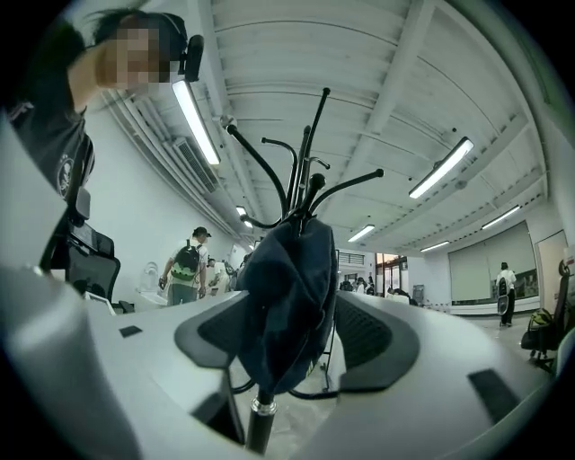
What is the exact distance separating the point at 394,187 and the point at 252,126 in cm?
251.6

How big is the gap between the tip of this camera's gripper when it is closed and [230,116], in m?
1.65

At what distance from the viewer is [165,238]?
2.33 m

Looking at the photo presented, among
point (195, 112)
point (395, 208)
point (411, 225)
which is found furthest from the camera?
point (411, 225)

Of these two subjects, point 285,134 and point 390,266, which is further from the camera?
point 390,266

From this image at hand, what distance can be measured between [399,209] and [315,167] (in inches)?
86.80

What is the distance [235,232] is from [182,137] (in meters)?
3.60

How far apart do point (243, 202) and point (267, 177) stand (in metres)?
1.28

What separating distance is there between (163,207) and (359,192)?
394.0 centimetres

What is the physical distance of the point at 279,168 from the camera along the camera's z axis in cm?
220.6

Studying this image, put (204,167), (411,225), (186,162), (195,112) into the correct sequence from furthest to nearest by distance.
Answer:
(411,225), (204,167), (186,162), (195,112)

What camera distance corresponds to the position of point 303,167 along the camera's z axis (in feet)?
1.05

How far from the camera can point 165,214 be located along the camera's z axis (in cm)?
228.2

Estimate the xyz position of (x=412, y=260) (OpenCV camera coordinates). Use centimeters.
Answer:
(458.4, 123.6, 386.0)

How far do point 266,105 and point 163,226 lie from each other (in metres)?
2.92

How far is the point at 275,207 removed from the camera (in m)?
3.45

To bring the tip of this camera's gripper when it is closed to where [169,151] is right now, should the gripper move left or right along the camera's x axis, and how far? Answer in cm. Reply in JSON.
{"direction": "left", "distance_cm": 188.9}

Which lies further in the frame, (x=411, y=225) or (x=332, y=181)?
(x=411, y=225)

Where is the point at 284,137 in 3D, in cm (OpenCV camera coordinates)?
(-4.6, -120.8, 163.8)

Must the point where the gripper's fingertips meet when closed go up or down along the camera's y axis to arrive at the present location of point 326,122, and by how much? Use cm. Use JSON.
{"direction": "up", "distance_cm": 117.6}

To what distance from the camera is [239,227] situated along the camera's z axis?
475.2cm

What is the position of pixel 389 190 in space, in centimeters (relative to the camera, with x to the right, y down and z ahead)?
(188.3, -65.9, 213.0)

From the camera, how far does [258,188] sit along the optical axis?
9.196 ft

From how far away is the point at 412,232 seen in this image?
322.0cm

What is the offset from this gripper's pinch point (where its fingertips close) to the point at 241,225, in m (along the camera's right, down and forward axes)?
(-1.648, -0.071, 4.570)

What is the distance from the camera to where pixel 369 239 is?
13.038 ft

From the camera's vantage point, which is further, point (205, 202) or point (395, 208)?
point (205, 202)
